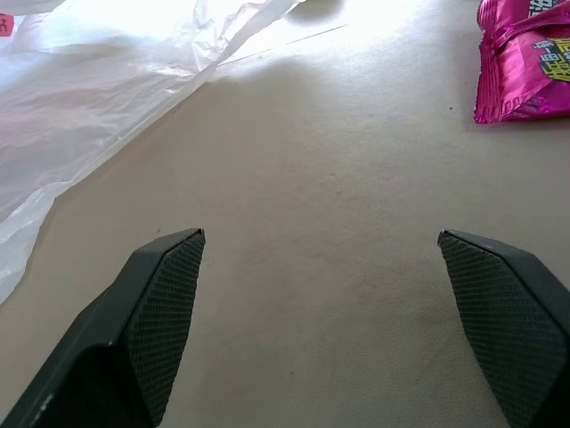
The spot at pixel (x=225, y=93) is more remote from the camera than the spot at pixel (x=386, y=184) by fifty-nine millimetres.
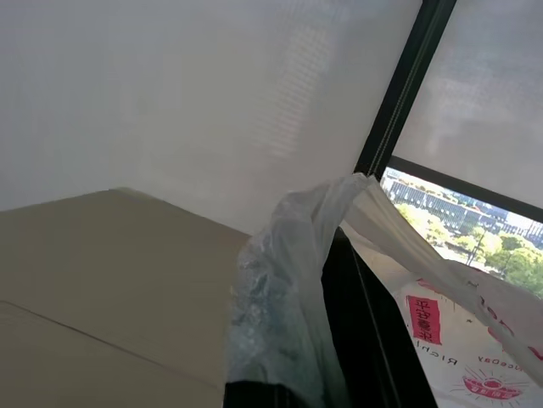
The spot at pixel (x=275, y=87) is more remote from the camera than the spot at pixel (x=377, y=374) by five hundred sixty-four millimetres.
